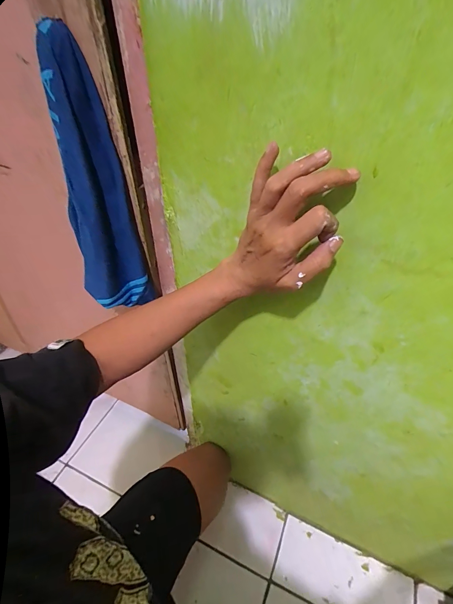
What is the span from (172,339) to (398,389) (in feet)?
0.934

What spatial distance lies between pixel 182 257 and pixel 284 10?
26.5 cm

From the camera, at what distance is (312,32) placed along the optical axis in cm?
21.8

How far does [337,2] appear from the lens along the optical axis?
20.4cm

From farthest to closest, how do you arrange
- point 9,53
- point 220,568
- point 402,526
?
point 220,568, point 402,526, point 9,53

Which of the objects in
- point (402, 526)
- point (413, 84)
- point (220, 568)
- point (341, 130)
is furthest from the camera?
point (220, 568)

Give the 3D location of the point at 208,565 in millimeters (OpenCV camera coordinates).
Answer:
(-41, 616, 734)

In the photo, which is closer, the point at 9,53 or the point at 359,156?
the point at 359,156

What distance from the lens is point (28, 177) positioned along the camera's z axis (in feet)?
1.651

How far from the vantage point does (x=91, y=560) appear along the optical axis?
0.259 metres

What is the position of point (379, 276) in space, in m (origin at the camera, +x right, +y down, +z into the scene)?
(0.150, -0.025, 0.306)

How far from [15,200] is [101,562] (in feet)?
1.842

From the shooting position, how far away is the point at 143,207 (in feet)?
1.408

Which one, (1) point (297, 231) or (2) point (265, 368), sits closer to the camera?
(1) point (297, 231)

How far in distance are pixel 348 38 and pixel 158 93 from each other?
0.175m

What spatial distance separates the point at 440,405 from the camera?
1.227 feet

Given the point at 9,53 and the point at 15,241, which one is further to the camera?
the point at 15,241

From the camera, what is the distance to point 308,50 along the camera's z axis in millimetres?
225

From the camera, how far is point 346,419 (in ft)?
1.551

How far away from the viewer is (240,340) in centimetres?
46.7

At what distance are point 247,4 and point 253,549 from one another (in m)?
0.976

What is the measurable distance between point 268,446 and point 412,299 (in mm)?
465

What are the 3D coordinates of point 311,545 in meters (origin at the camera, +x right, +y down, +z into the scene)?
(0.209, 0.594, 0.767)
